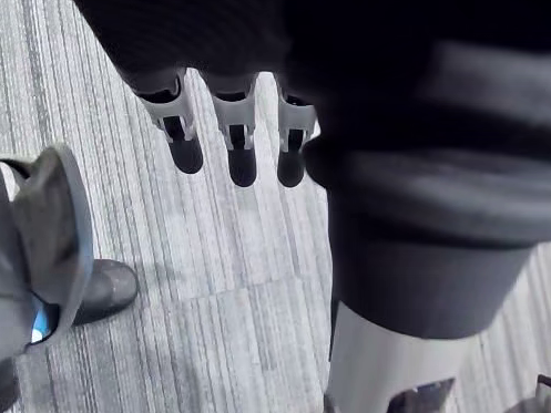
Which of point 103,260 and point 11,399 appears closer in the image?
point 11,399

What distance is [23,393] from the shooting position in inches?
12.86

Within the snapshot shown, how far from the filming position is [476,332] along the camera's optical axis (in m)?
0.07

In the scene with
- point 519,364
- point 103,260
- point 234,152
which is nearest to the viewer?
point 234,152

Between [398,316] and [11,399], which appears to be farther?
[11,399]

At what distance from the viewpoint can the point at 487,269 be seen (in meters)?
0.06

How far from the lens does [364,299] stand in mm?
68

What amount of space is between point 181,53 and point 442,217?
63 millimetres

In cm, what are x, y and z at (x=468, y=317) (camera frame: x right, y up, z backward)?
(4.0, -2.3, -6.4)

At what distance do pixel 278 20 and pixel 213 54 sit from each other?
2.1cm

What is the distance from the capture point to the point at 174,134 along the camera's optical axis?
0.15 m

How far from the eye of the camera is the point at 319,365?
1.554 ft

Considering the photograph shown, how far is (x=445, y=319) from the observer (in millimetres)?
64

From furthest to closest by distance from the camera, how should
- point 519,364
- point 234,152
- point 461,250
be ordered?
1. point 519,364
2. point 234,152
3. point 461,250

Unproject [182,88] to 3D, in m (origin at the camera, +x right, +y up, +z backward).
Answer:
(-0.030, 0.039, -0.117)

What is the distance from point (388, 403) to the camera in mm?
75

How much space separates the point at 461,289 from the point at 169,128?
124 millimetres

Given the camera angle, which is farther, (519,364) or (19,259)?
(519,364)

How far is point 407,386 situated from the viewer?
72mm

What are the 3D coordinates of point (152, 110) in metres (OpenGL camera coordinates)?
(-0.045, 0.035, -0.130)

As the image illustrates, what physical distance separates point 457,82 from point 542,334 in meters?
1.01
